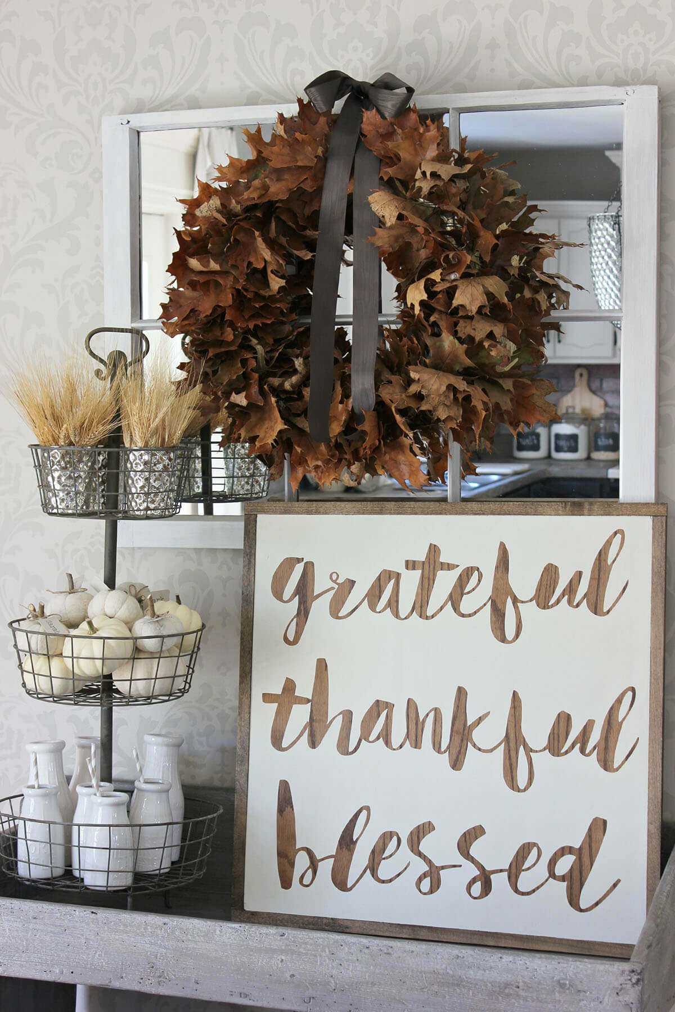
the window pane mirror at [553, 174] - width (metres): 0.87
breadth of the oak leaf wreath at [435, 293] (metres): 0.57
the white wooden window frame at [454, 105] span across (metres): 0.85
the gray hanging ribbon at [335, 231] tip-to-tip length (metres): 0.53
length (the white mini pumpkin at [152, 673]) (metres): 0.11
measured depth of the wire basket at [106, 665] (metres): 1.98
